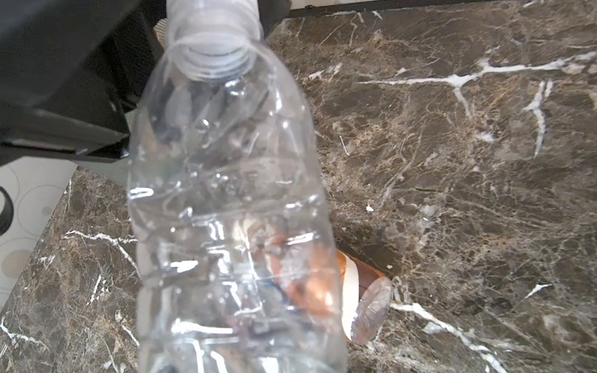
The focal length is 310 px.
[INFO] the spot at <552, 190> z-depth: 0.28 m
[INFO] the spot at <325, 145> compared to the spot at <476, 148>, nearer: The spot at <476, 148>
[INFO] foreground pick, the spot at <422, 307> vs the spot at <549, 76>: The spot at <422, 307>
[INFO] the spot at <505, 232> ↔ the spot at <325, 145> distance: 0.18 m
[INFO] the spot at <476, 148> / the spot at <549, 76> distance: 0.08 m
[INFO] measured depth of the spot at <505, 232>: 0.28 m
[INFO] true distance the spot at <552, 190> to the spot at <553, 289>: 0.07 m
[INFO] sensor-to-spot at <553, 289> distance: 0.26 m
